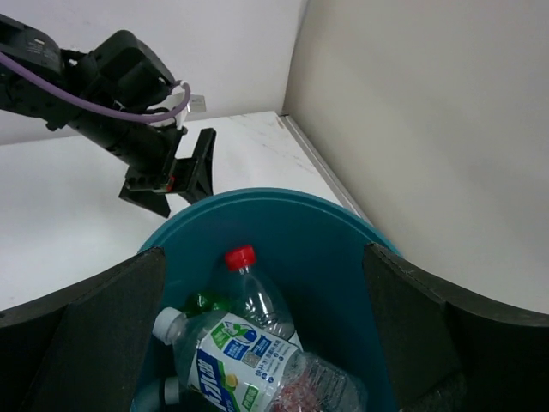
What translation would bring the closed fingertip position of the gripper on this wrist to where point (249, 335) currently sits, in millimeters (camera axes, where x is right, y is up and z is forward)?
(-18, -91, 145)

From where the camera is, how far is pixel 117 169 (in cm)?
65.0

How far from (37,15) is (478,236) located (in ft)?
2.55

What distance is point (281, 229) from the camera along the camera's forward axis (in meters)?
0.35

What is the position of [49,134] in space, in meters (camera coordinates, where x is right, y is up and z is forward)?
(-0.453, 0.148, 0.669)

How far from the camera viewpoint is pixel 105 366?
3.79 inches

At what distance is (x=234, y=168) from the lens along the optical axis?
713mm

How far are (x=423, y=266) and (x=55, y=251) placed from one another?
62.9 cm

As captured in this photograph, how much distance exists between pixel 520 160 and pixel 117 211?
2.046ft

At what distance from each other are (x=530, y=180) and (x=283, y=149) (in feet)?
1.58

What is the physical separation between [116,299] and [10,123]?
71.5cm

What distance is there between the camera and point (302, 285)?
408 millimetres

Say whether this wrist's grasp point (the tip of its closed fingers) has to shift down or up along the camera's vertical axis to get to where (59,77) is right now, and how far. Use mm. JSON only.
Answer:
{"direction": "up", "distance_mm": 140}

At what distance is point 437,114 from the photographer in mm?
537

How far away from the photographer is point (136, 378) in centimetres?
11.8

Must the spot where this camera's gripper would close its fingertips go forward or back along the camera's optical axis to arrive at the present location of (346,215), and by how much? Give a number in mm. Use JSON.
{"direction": "forward", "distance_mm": 175}

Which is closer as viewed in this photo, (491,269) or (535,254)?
(535,254)

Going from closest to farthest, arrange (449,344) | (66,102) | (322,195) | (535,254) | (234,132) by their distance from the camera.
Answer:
(449,344) → (66,102) → (535,254) → (322,195) → (234,132)

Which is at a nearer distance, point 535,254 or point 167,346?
point 167,346

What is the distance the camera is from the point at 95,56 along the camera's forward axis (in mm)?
334

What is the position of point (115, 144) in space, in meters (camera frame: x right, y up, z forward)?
(-0.182, 0.072, 0.380)

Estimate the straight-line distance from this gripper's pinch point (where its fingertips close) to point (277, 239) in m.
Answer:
0.21

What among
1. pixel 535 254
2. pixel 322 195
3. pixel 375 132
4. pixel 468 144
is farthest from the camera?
pixel 322 195

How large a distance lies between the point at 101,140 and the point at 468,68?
0.49 metres

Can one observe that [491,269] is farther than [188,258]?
Yes

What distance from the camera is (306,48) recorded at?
0.80 metres

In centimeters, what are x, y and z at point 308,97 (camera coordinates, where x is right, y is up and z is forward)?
(8.0, 27.5, 83.9)
